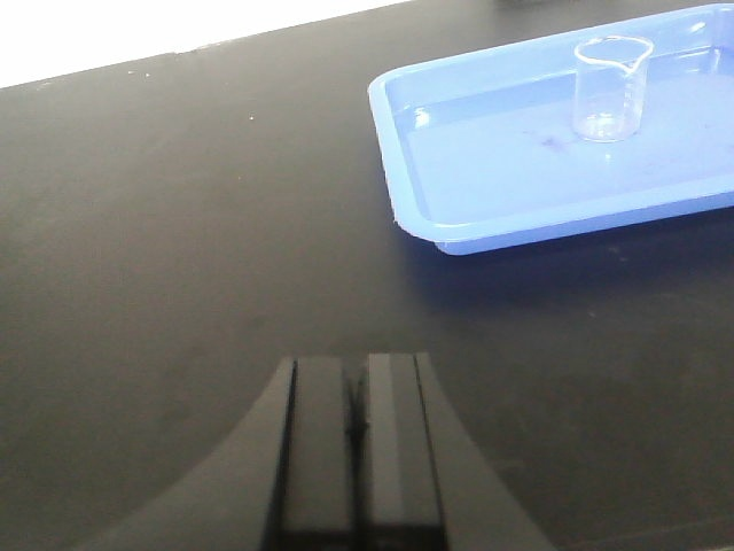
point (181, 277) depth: 0.36 m
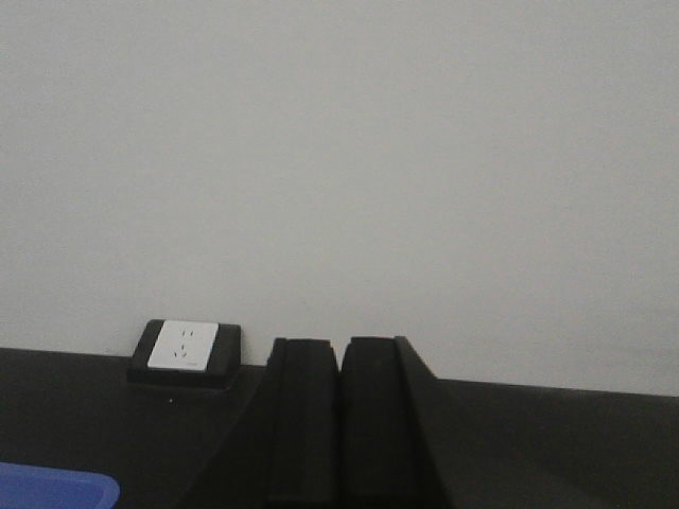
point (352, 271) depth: 0.83 m
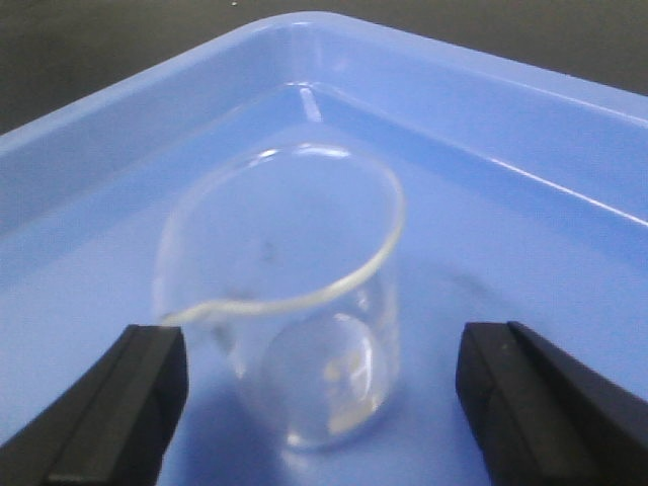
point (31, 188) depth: 0.20 m
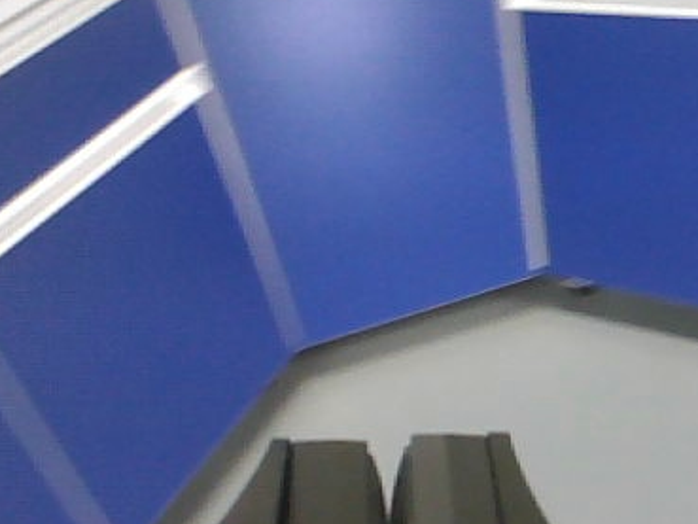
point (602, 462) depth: 1.22 m
